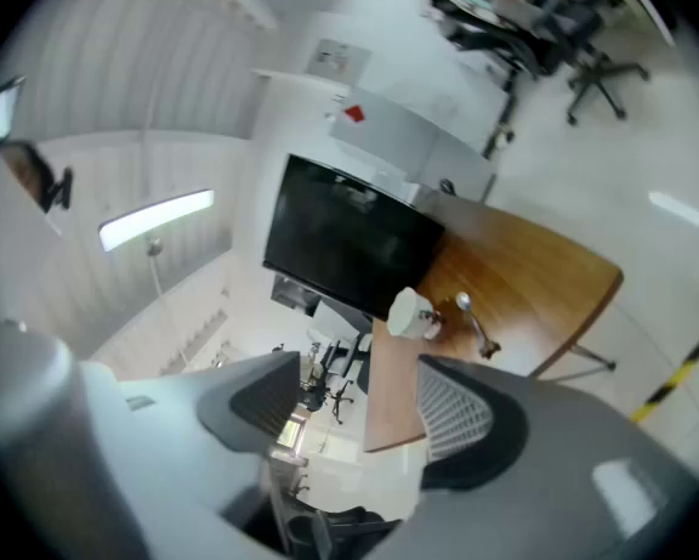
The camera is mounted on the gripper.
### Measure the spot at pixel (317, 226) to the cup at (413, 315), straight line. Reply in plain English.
The actual distance between the spot at pixel (317, 226) and the cup at (413, 315) is close to 335 mm.

